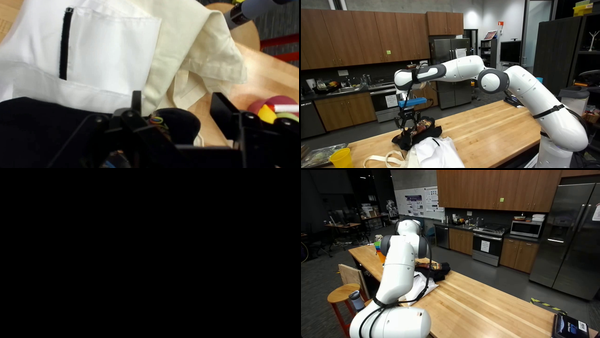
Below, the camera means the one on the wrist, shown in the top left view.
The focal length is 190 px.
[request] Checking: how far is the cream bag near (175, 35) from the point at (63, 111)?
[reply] 0.195 meters.
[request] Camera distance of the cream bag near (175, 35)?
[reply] 0.292 meters.
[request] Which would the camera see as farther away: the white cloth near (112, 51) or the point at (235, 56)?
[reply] The point at (235, 56).
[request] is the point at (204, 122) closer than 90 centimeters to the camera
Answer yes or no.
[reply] Yes.
